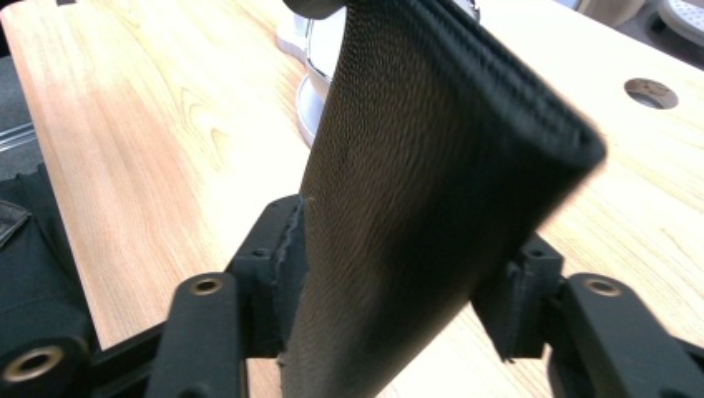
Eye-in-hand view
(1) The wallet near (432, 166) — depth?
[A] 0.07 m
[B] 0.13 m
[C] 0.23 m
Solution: [A] 0.07 m
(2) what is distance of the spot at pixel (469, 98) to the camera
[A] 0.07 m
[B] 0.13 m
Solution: [A] 0.07 m
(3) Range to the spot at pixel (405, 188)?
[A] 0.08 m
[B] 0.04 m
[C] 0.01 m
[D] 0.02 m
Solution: [A] 0.08 m
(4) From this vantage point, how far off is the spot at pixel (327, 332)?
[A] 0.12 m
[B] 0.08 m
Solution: [A] 0.12 m
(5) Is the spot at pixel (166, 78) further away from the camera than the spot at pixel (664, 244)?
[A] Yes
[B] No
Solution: [A] Yes
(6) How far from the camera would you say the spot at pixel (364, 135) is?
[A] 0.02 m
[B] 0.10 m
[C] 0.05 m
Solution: [B] 0.10 m
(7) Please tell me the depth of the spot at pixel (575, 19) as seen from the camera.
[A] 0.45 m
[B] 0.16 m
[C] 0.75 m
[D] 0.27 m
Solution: [A] 0.45 m
